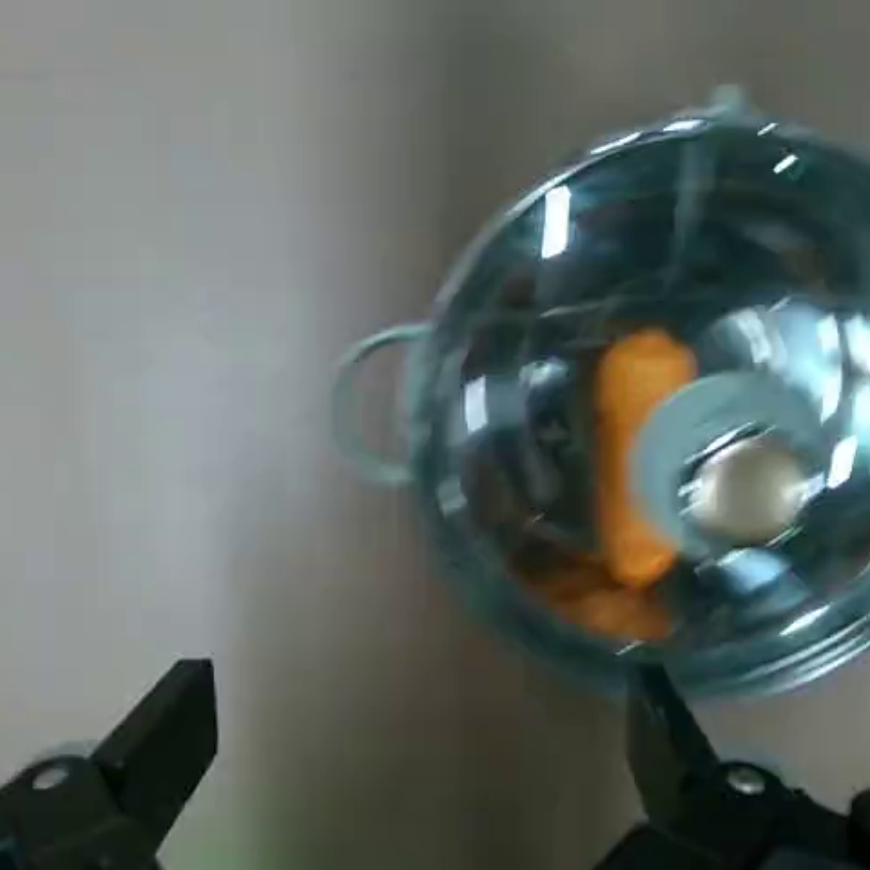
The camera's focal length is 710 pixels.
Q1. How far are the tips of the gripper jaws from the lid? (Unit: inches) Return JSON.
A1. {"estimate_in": 5.4}

